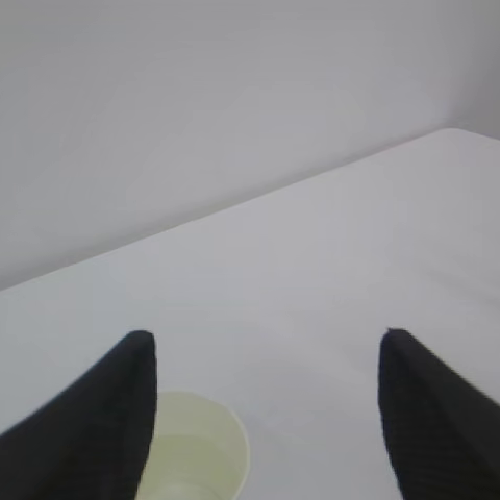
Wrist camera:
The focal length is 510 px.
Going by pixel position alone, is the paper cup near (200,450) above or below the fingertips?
The paper cup near (200,450) appears below the fingertips in the frame.
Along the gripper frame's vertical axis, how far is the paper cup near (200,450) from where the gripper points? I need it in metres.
Go 0.140m down.
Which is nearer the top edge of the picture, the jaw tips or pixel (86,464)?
The jaw tips are closer to the top edge than pixel (86,464).
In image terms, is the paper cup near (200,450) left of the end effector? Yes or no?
yes
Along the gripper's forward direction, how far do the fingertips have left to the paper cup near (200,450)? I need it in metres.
About 0.120m, forward only.
